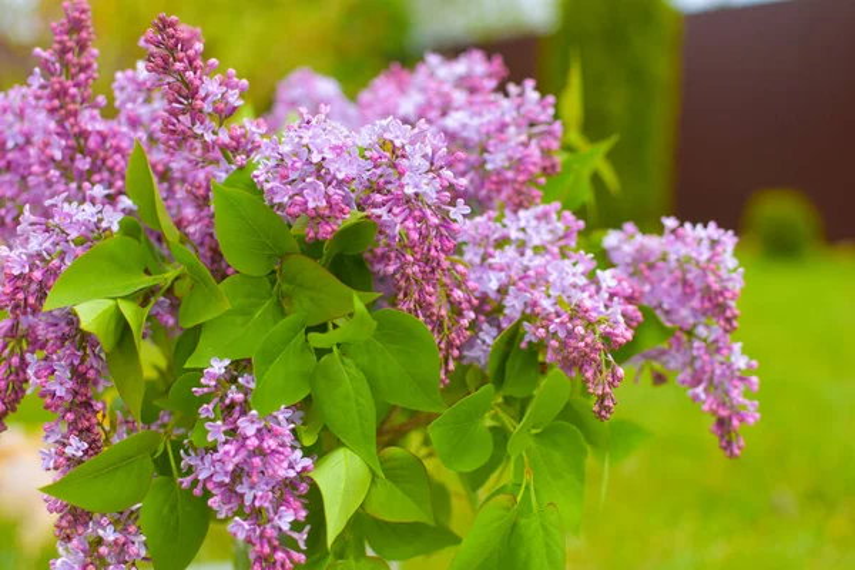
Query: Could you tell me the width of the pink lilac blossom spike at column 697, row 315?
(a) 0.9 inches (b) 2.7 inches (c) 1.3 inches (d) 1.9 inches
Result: (b) 2.7 inches
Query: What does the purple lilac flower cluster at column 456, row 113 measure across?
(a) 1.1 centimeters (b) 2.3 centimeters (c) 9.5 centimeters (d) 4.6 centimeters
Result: (c) 9.5 centimeters
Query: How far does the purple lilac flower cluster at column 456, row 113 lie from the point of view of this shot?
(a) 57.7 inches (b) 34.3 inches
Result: (b) 34.3 inches
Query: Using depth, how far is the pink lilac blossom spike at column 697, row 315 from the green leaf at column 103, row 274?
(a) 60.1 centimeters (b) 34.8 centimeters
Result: (b) 34.8 centimeters
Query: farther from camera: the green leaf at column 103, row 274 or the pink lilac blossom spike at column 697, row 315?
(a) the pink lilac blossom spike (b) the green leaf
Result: (a) the pink lilac blossom spike
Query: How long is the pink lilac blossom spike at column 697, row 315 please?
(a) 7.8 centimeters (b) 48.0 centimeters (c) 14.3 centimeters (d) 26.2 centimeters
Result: (c) 14.3 centimeters
